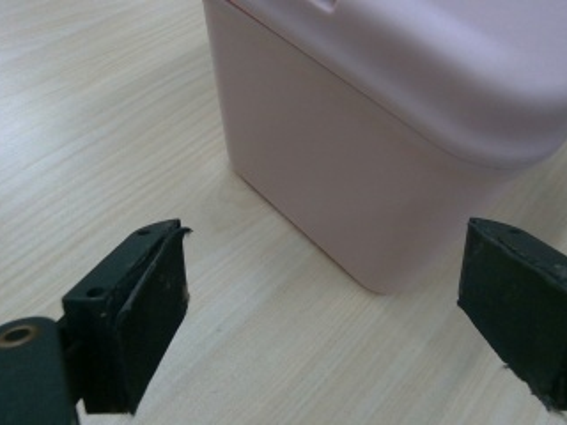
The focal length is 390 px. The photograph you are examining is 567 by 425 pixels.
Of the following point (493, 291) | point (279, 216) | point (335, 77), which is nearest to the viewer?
point (493, 291)

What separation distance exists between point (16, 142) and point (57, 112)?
0.035 meters

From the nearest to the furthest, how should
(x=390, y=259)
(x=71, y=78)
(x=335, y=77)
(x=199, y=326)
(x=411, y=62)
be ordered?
(x=411, y=62) → (x=335, y=77) → (x=390, y=259) → (x=199, y=326) → (x=71, y=78)

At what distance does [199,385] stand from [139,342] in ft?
0.439

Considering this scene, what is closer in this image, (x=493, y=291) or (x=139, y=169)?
(x=493, y=291)

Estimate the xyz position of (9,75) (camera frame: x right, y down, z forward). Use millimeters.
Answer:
(-215, -108, 306)

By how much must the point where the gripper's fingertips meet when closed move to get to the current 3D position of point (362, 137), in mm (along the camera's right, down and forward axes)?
(17, -36, 33)

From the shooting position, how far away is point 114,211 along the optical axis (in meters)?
0.244

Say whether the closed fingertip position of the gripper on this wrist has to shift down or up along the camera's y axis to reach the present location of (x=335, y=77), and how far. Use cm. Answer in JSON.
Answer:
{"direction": "up", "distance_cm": 5.7}

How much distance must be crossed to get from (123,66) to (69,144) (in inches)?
3.40

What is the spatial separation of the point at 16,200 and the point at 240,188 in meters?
0.140

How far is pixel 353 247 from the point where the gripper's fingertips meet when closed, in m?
0.092

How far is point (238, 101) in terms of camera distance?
7.85 inches

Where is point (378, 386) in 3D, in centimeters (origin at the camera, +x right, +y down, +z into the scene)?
(4.8, 8.9, 19.4)

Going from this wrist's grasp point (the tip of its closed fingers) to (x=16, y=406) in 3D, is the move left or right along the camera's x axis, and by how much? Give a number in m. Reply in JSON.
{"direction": "left", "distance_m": 0.047}

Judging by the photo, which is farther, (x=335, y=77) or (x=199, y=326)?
(x=199, y=326)

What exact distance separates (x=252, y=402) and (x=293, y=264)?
0.252ft

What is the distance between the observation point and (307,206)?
212mm

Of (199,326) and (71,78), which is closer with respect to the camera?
(199,326)

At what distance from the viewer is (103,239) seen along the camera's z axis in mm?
233

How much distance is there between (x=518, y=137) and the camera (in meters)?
0.107

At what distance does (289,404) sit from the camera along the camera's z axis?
0.189 metres

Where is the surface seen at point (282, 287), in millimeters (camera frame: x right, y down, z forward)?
(0, 43, 220)

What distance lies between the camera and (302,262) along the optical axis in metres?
0.229

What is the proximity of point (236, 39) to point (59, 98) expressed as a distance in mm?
195

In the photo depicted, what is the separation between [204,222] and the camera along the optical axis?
9.51 inches

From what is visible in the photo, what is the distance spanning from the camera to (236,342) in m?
0.204
